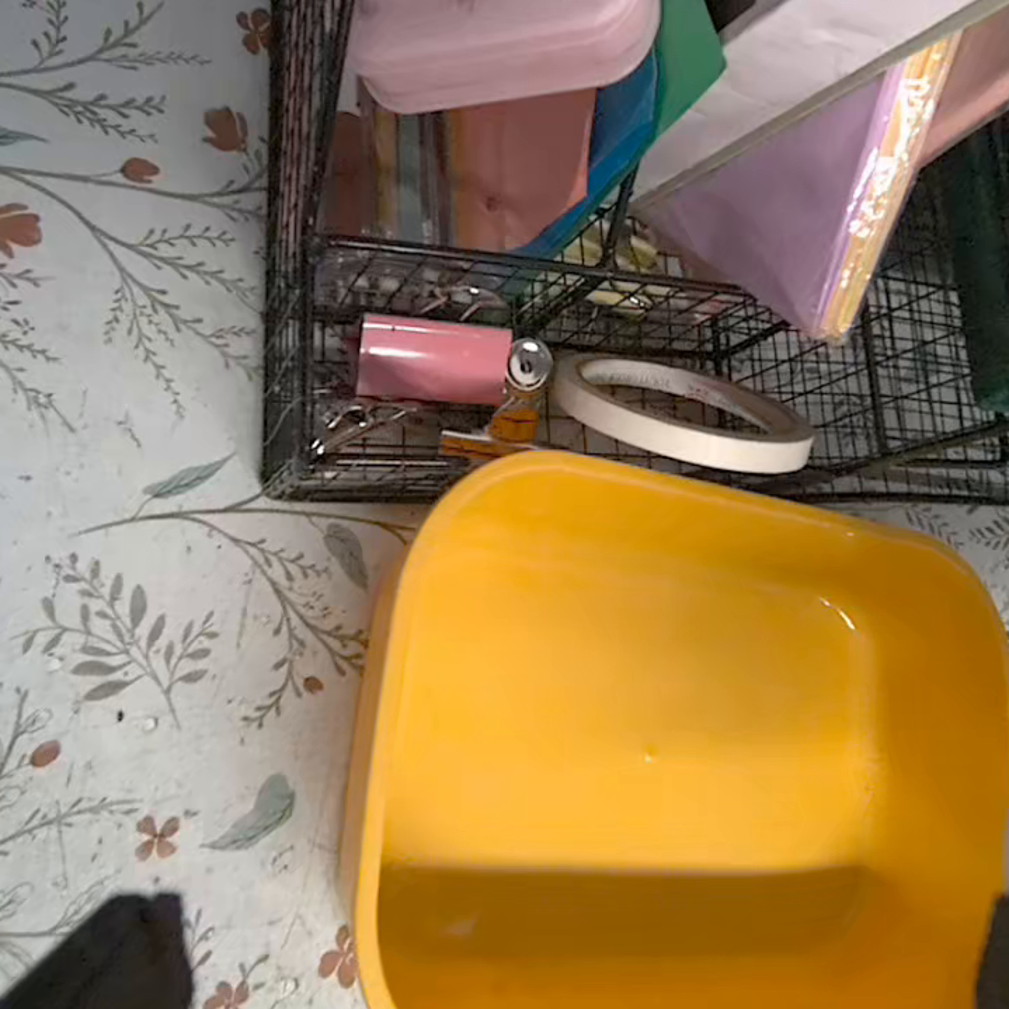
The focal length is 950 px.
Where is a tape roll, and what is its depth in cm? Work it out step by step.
Pixel: (773, 448)
Edge pixels: (553, 382), (810, 447)
Apparent size = √((810 - 553)² + (447 - 382)²) = 265 px
Real size ≈ 8.6 cm
Distance = focal length × real size / apparent size = 950 × 8.6 / 265 = 30.8 cm
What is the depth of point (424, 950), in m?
0.290
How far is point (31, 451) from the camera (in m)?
0.282
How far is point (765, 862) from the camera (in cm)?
35.7
